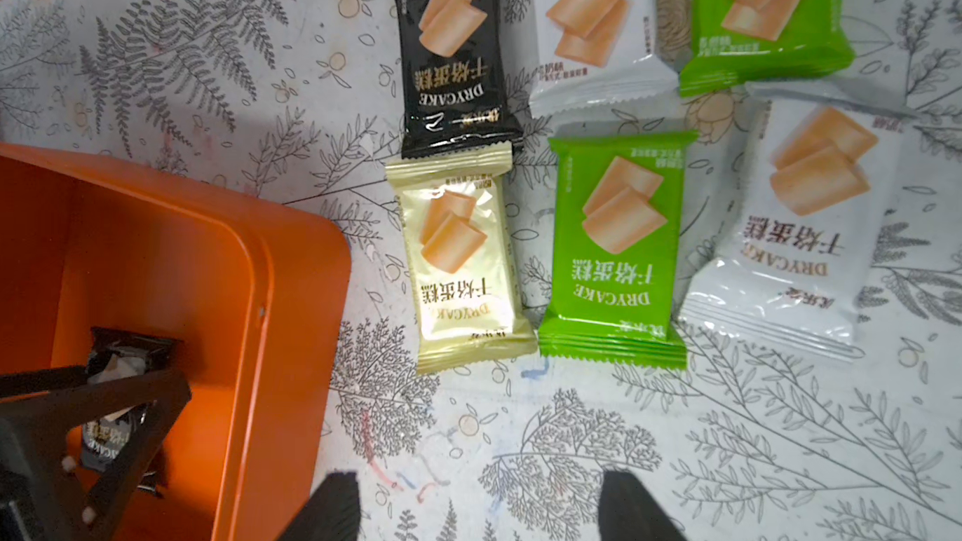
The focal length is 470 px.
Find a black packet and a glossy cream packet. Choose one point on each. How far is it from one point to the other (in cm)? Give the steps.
Black packet: pixel (454, 90), depth ≈ 18.9 cm
Glossy cream packet: pixel (450, 186), depth ≈ 18.7 cm
Gap in the image plane ≈ 3.6 cm
Depth gap = 18.9 - 18.7 = 0.2 cm
Straight-line distance = sqrt(gap in the image plane^2 + depth gap^2) = sqrt(3.6^2 + 0.2^2) = 3.6 cm
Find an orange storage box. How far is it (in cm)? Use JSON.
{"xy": [76, 242], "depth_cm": 27.0}
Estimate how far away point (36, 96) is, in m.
0.28
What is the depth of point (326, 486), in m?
0.09
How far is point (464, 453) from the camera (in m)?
0.21
